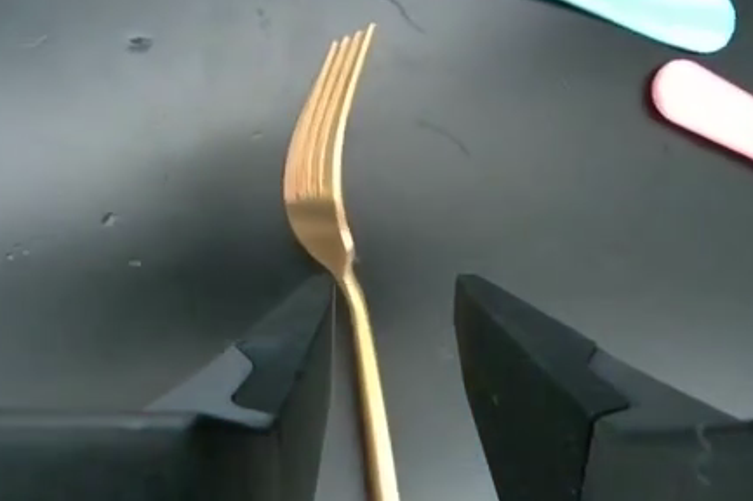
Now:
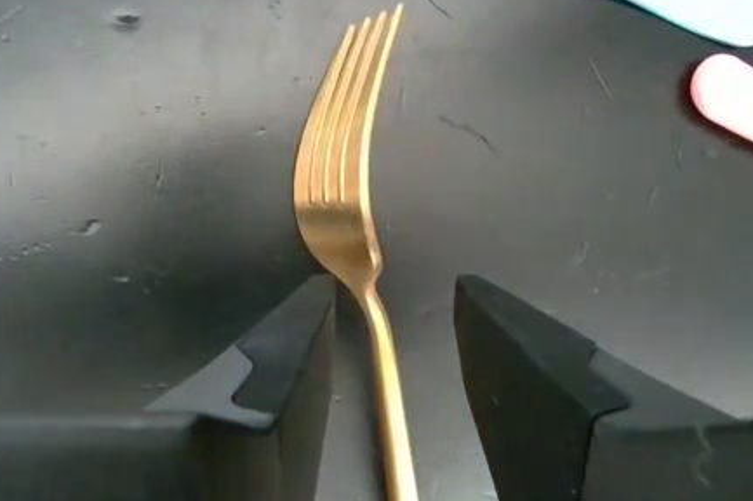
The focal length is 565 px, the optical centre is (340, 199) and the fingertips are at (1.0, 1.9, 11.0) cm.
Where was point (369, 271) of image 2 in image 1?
[344, 255]
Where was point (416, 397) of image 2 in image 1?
[393, 386]
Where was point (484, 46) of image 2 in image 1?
[458, 57]
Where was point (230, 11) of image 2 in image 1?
[229, 32]
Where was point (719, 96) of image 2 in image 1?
[679, 99]
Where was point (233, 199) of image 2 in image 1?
[233, 194]
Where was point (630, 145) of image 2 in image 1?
[596, 145]
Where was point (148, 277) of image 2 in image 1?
[158, 264]
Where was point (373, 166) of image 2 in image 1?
[344, 163]
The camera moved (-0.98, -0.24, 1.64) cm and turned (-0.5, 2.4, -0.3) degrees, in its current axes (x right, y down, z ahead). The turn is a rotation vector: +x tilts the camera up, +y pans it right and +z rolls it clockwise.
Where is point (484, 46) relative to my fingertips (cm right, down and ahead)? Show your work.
Match in image 1: (458, 57)
Lens distortion: small
With the camera's turn undone = (458, 57) rotated by (0.5, -2.4, 0.3) degrees = (434, 53)
Parallax in x = 434 − 484 = -50 px
Pixels from centre = 434 − 340 = 94 px
Depth = (focal length × move right − pixels from centre × move ahead) ÷ parallax = (565 × (-0.98) − 94 × 1.64) ÷ (-50) = (-553.7 − 154.16) ÷ (-50) = -707.86 ÷ (-50) = 14.2 cm
Right of the camera = (x − centre x) × depth ÷ focal length = (484 − 340) × 14.2 ÷ 565 = 3.6 cm
Down from the camera = (y − centre y) × depth ÷ focal length = (46 − 199) × 14.2 ÷ 565 = -3.8 cm
From the fingertips = (right, down, depth) − fingertips = (3.6, -3.8, 14.2) − (1.0, 1.9, 11.0) = (2.6, -5.7, 3.2) cm
Is that point where the fingertips would close? no
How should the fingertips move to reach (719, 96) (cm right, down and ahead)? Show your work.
Match in image 1: (679, 99)
Lens distortion: small
With the camera's turn undone = (679, 99) rotated by (0.5, -2.4, 0.3) degrees = (649, 98)
Parallax in x = 649 − 719 = -70 px
Pixels from centre = 649 − 340 = 309 px
Depth = (focal length × move right − pixels from centre × move ahead) ÷ parallax = (565 × (-0.98) − 309 × 1.64) ÷ (-70) = (-553.7 − 506.76) ÷ (-70) = -1060.46 ÷ (-70) = 15.1 cm
Right of the camera = (x − centre x) × depth ÷ focal length = (719 − 340) × 15.1 ÷ 565 = 10.1 cm
Down from the camera = (y − centre y) × depth ÷ focal length = (96 − 199) × 15.1 ÷ 565 = -2.8 cm
From the fingertips = (right, down, depth) − fingertips = (10.1, -2.8, 15.1) − (1.0, 1.9, 11.0) = (9.1, -4.7, 4.1) cm
Is that point where the fingertips would close? no
